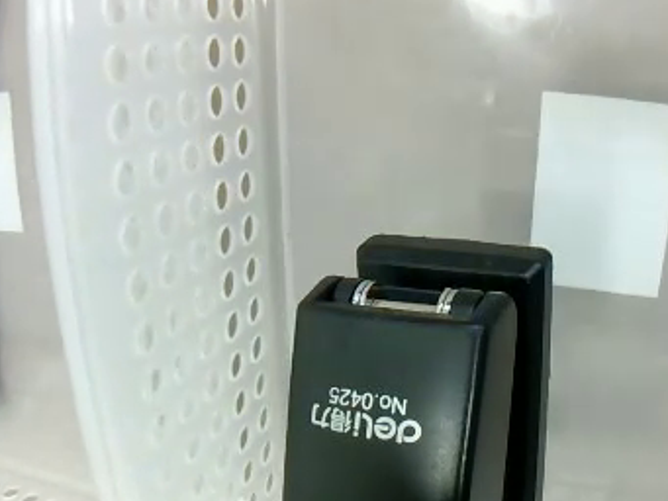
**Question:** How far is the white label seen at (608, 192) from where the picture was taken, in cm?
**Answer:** It's 16.9cm away.

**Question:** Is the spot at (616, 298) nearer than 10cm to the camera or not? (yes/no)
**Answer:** No.

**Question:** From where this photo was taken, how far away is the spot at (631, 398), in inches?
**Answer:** The spot at (631, 398) sits about 7.1in away.

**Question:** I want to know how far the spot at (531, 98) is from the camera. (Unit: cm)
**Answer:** 17.0cm.

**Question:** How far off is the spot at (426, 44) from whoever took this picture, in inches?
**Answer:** The depth is 6.9in.

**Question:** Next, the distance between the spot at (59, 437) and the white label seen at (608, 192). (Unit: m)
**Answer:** About 0.223m apart.

